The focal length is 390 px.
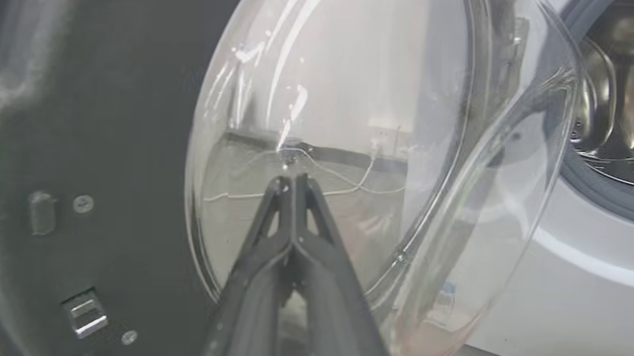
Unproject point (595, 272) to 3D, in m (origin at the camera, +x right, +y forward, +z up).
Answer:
(0.365, 0.515, -0.124)

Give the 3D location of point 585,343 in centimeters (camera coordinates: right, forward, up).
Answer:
(39.0, 57.2, -24.2)

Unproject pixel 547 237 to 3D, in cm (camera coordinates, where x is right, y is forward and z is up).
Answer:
(30.9, 53.0, -8.1)

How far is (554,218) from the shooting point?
52.1 centimetres

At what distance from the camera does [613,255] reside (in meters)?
0.510

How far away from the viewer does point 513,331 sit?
2.012 ft

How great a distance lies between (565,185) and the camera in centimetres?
49.6

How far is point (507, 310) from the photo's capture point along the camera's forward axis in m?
0.599

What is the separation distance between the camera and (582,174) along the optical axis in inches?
19.10

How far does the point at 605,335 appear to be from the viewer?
0.552 m

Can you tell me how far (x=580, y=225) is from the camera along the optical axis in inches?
20.14

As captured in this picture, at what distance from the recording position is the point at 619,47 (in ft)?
2.238
